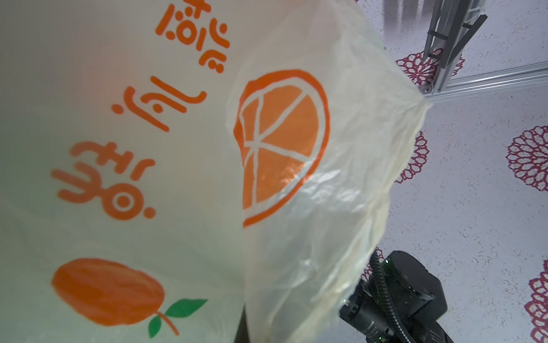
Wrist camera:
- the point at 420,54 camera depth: 59 centimetres
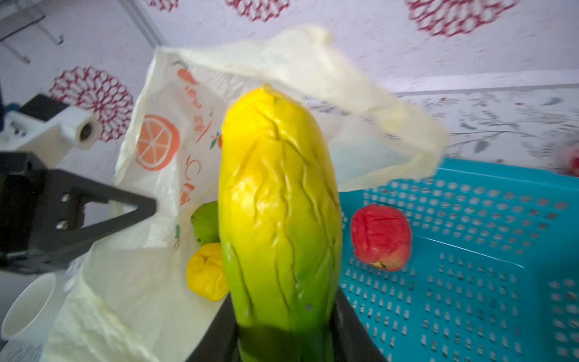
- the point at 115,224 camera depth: 18 centimetres
